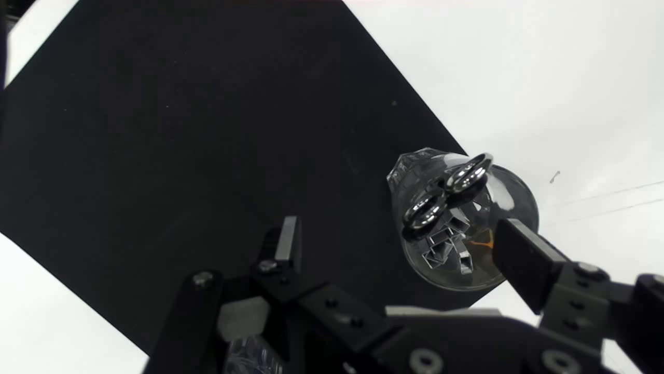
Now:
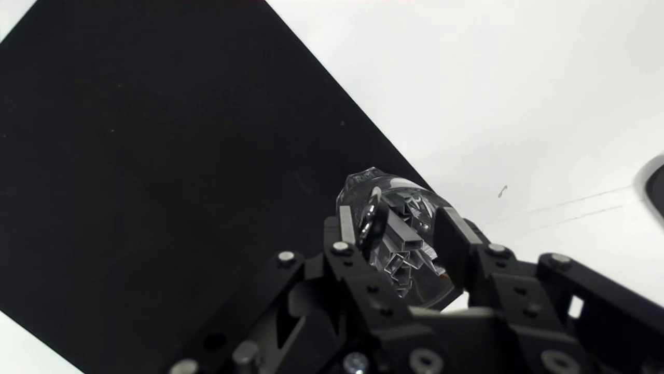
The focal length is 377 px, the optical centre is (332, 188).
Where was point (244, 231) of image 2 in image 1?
[291, 208]
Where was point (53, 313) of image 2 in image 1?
[104, 282]
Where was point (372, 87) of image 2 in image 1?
[426, 66]
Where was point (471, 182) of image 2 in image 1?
[521, 166]
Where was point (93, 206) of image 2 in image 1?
[146, 179]
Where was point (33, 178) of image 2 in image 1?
[90, 149]
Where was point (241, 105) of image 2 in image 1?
[295, 82]
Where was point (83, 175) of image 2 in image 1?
[138, 148]
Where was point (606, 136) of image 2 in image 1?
out of view
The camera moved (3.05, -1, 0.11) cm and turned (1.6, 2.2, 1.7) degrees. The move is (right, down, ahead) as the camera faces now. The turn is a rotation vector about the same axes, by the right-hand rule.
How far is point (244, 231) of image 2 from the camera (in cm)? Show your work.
Match in image 1: (291, 208)
Lens distortion: small
Without the rotation = (291, 208) rotated by (-1.6, -2.2, -1.7) degrees = (277, 220)
Parallax in x = 277 - 244 = 33 px
Pixels from centre = 277 - 332 = -55 px
Depth = (focal length * move right - pixels from centre * move ahead) / parallax = (377 * 3.05 - (-55) * 0.11) / 33 = (1149.85 - (-6.05)) / 33 = 1155.9 / 33 = 35.0 cm
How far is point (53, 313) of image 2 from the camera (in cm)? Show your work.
Match in image 1: (104, 282)
Lens distortion: small
Without the rotation = (104, 282) rotated by (-1.6, -2.2, -1.7) degrees = (85, 303)
Parallax in x = 85 - 53 = 32 px
Pixels from centre = 85 - 332 = -247 px
Depth = (focal length * move right - pixels from centre * move ahead) / parallax = (377 * 3.05 - (-247) * 0.11) / 32 = (1149.85 - (-27.17)) / 32 = 1177.02 / 32 = 36.8 cm
